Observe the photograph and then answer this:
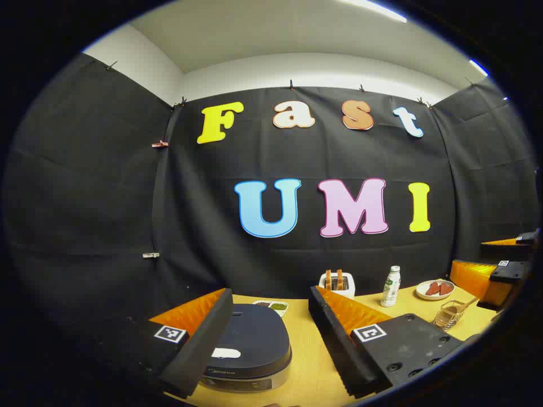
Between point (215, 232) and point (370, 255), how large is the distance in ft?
2.629

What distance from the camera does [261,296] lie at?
2.761 ft

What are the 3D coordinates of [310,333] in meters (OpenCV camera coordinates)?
(0.135, 0.505, 0.460)

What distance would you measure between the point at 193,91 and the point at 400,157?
1543mm

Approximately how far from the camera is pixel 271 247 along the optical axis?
87.1 centimetres

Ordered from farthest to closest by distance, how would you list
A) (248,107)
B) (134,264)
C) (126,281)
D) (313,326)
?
(248,107) > (134,264) > (126,281) > (313,326)

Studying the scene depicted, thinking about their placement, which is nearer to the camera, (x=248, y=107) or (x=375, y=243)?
(x=375, y=243)

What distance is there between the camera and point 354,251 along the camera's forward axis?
31.19 inches

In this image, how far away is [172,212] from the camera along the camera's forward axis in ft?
3.060

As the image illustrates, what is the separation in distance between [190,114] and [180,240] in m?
0.952

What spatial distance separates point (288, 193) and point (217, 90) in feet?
3.403

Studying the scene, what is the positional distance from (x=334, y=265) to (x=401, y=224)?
41.4 cm

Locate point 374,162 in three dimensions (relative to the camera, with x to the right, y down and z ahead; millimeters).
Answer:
(536, -244, 811)

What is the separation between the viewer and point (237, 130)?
3.197 ft

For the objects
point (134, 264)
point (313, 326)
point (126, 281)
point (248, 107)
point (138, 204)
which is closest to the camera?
point (313, 326)

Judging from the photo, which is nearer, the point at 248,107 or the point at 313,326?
the point at 313,326

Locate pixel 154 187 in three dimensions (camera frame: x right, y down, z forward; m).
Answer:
(-0.710, -0.111, 0.934)

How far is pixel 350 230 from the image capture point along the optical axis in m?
0.815

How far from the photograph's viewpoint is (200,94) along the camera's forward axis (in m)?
1.075

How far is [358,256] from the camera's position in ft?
2.569

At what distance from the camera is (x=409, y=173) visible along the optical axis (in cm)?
73.2

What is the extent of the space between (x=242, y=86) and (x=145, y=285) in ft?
5.205
